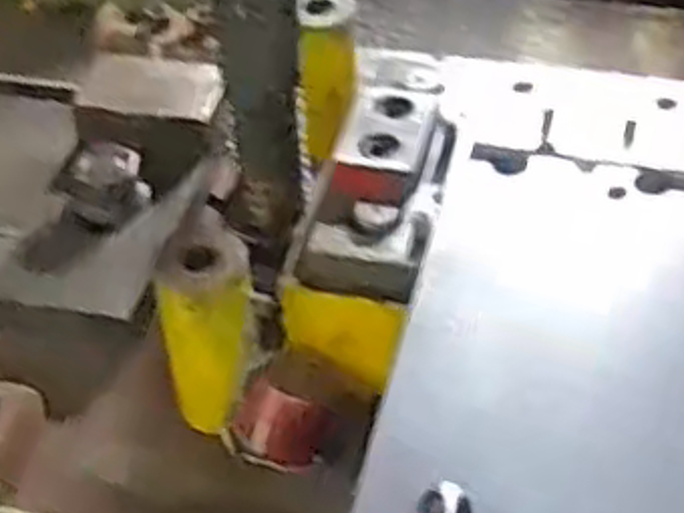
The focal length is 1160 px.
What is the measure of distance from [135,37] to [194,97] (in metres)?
0.122

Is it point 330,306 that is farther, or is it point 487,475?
point 330,306

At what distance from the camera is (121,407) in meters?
0.552

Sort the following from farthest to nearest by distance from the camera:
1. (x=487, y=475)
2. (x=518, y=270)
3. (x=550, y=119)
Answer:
(x=550, y=119) → (x=518, y=270) → (x=487, y=475)

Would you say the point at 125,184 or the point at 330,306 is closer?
the point at 330,306

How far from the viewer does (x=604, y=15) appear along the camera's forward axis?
144.9cm

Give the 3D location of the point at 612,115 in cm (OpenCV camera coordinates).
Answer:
(13.2, -6.8, 56.7)

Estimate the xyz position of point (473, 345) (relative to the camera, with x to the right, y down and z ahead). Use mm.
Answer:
(53, 36, 467)

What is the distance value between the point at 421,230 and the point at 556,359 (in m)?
0.083

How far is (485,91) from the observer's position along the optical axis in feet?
1.907

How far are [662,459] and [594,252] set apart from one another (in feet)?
0.345

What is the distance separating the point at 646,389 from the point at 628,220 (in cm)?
9.2

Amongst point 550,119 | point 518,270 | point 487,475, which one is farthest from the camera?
point 550,119

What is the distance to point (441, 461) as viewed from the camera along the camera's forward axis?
0.431 m

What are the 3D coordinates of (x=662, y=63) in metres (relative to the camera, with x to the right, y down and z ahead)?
(0.360, -0.216, 1.309)

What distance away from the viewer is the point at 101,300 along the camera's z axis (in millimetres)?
614

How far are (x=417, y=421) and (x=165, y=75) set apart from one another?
0.302 metres

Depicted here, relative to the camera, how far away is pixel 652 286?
484 mm

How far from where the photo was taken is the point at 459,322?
472mm

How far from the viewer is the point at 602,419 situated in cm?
44.5

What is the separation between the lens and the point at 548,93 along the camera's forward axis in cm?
58.0

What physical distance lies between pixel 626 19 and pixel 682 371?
1048 mm
